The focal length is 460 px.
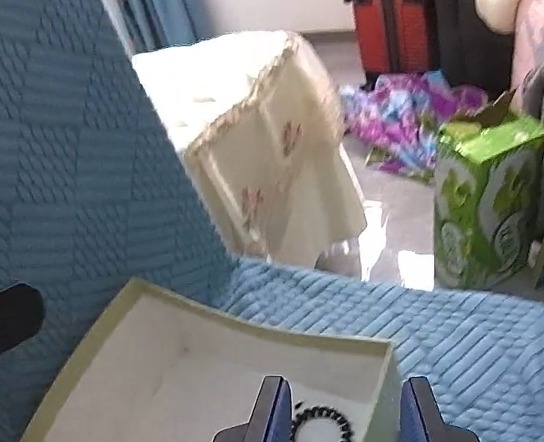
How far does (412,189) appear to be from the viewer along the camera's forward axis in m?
1.175

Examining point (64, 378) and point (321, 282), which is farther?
point (321, 282)

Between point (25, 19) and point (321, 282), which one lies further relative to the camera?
point (321, 282)

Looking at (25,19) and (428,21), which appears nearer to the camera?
(25,19)

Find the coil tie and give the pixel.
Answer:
(320, 431)

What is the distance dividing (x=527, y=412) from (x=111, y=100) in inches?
16.91

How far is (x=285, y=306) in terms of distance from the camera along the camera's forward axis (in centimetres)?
46.3

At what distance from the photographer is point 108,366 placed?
14.56 inches

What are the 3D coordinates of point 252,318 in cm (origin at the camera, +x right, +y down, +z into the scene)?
(-2.0, 9.8, 46.4)

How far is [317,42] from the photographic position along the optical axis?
7.300 feet

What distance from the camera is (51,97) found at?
33.0cm

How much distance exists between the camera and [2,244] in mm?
302

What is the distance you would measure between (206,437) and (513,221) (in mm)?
680

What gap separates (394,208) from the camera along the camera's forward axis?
1147 mm

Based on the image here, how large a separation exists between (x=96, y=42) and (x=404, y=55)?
4.288 ft

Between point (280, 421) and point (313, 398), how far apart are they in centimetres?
28.6

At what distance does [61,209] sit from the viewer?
0.343 meters

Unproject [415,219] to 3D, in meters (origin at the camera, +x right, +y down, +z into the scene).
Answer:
(0.351, -0.008, 1.097)
